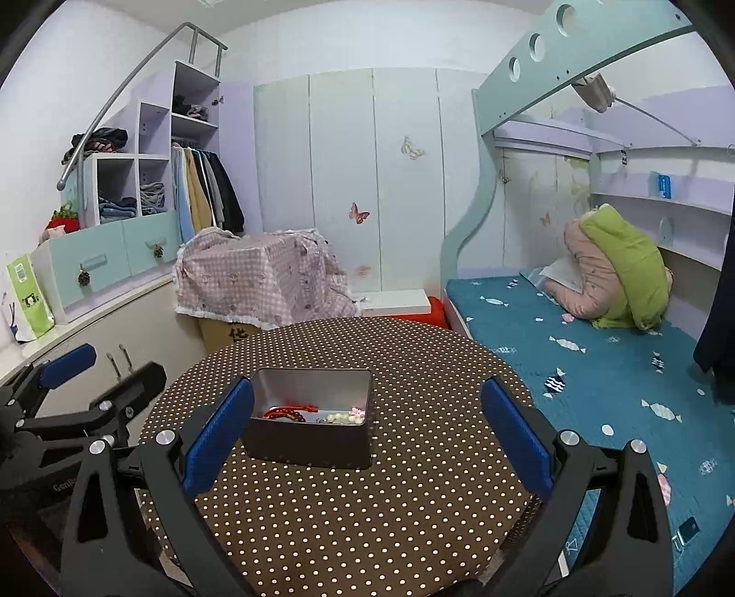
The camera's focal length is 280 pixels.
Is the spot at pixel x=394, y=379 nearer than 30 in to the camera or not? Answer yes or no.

Yes

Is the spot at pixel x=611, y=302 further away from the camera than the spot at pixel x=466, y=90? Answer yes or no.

No

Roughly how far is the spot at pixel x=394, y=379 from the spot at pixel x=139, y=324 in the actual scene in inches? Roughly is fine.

39

